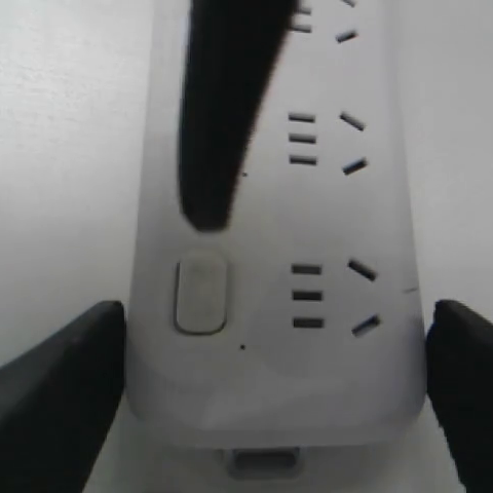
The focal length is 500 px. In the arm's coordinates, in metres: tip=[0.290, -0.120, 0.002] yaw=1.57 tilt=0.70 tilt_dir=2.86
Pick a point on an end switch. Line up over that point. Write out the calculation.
End switch: pixel (200, 296)
Spot straight below the gripper: (282, 358)
Error right in the picture ≈ -0.020 m
Error up in the picture ≈ 0.013 m
Picture right, in the arm's axes = (cos(yaw), sin(yaw)) = (cos(1.57), sin(1.57)) = (0.001, 1.000)
Picture up, in the arm's axes = (-sin(yaw), cos(yaw)) = (-1.000, 0.001)
Move = error right × picture right + error up × picture up = -0.020 × (0.001, 1.000) + 0.013 × (-1.000, 0.001) = (-0.013, -0.020) m
Goal = tip + move = (0.290, -0.120) + (-0.013, -0.020) = (0.277, -0.140) m
Distance to move = √((-0.013)² + (-0.020)²) = 0.024 m
Already lined up (within 0.02 m)? 0.024 ≥ 0.02, so no
